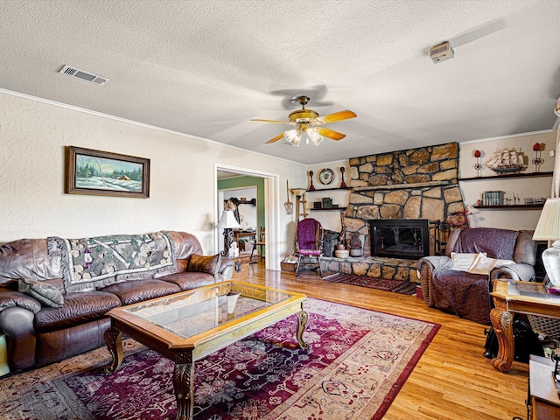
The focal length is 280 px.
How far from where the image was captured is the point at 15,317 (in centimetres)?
205

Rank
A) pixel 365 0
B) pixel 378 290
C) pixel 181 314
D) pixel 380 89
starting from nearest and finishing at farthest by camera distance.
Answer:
pixel 365 0 < pixel 181 314 < pixel 380 89 < pixel 378 290

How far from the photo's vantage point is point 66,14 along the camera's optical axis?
69.4 inches

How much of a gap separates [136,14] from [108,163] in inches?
86.4

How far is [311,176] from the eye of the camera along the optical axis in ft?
22.7

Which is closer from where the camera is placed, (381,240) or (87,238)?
(87,238)

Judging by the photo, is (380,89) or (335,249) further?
(335,249)

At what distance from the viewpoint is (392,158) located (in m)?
5.70

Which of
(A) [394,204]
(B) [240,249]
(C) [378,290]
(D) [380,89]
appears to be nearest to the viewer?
(D) [380,89]

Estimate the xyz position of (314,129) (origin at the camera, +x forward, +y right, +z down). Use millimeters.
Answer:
(3051, 376, -870)

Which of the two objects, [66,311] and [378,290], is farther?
[378,290]

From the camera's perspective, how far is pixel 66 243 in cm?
293

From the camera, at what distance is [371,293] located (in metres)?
4.27

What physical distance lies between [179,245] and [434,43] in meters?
3.53

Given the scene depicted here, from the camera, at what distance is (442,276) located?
11.3 ft

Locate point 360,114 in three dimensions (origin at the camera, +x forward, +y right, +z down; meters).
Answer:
(3.51, 1.01, -1.20)

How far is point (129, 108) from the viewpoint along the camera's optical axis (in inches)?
128

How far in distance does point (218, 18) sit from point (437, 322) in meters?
3.52

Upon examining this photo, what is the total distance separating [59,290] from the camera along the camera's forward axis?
8.54 feet

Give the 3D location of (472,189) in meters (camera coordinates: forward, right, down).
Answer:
(4.95, 3.40, -0.36)

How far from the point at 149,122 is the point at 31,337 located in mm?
2676

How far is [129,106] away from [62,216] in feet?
4.72

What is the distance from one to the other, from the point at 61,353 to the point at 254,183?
6.12 meters
